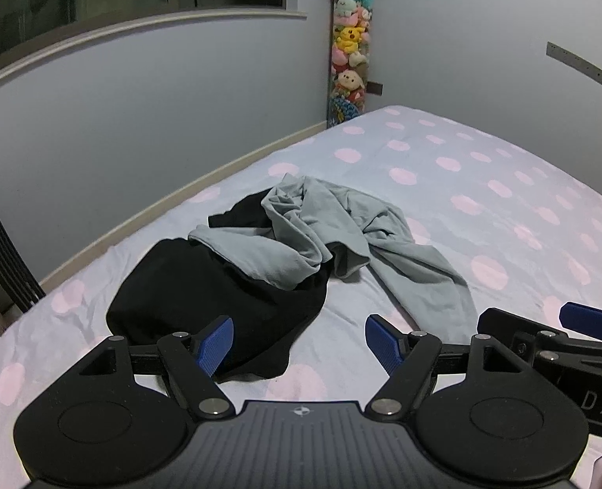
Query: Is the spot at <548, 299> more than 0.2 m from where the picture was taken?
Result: Yes
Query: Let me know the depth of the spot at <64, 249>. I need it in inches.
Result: 38.7 in
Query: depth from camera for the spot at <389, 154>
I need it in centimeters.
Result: 70.3 cm
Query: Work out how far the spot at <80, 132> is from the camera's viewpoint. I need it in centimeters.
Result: 84.5 cm
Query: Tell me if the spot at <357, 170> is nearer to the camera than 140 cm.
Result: Yes
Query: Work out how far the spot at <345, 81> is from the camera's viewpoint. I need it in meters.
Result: 1.799 m
